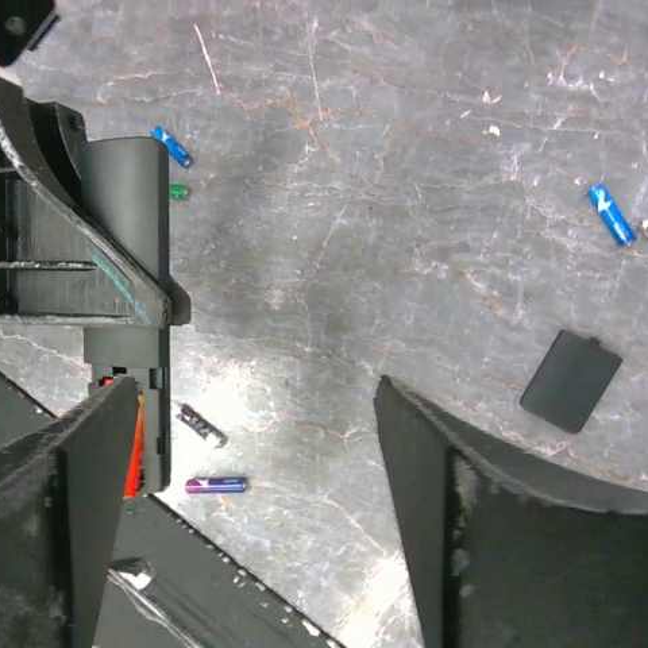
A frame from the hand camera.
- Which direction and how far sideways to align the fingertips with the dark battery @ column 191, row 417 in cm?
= left: 4.9
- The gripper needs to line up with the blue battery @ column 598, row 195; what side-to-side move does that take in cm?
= right: 21.9
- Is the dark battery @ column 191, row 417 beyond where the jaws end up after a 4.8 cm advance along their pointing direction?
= Yes.
